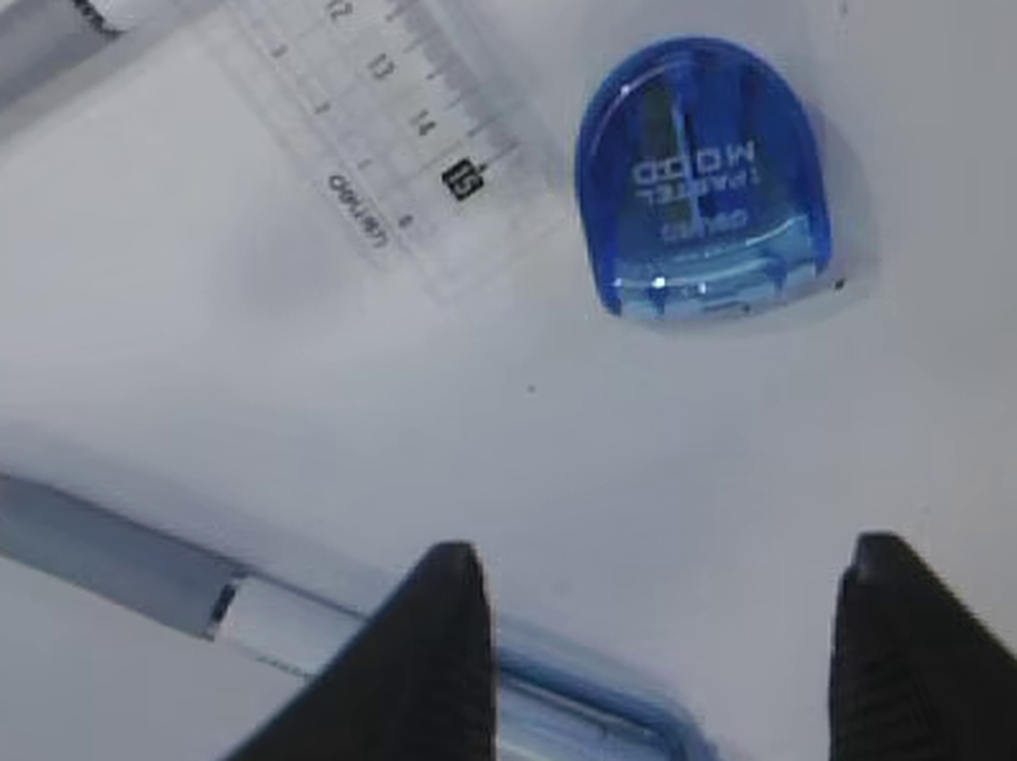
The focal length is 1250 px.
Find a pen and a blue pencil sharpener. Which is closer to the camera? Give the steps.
Pen: at (576, 731), depth ≈ 20.6 cm
Blue pencil sharpener: at (701, 174), depth ≈ 18.0 cm
Depths: 18.0 < 20.6
Closer to the camera: blue pencil sharpener
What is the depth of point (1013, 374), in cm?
20.7
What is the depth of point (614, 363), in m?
0.203
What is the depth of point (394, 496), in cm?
20.6
